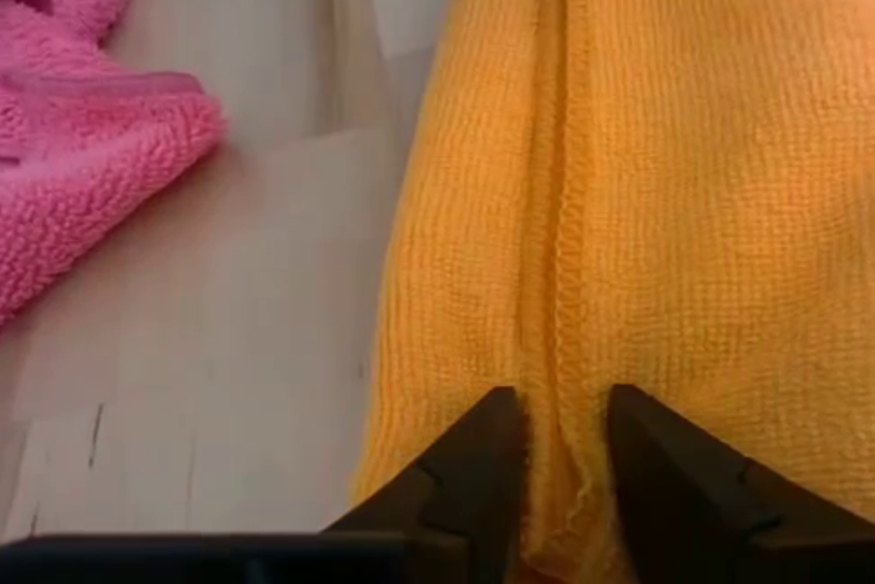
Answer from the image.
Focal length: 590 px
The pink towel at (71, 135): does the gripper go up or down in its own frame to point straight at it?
up

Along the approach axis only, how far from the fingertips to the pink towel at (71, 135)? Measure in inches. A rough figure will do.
2 in

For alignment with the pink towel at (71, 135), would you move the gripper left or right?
left

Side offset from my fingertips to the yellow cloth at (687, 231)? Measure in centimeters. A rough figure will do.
2 cm to the right

